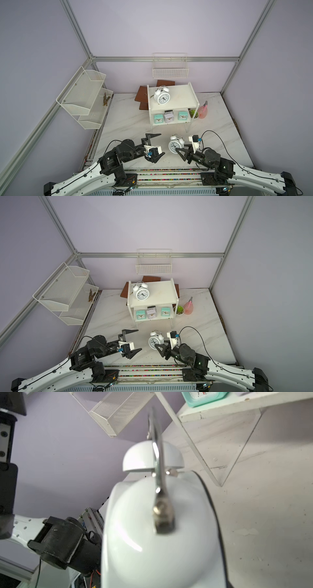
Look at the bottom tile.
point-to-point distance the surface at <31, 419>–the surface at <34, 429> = 28 millimetres
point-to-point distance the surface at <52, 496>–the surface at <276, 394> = 707 millimetres
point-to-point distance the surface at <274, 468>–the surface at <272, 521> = 98 millimetres
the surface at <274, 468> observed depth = 293 millimetres
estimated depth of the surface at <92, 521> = 628 millimetres
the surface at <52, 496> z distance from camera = 656 millimetres
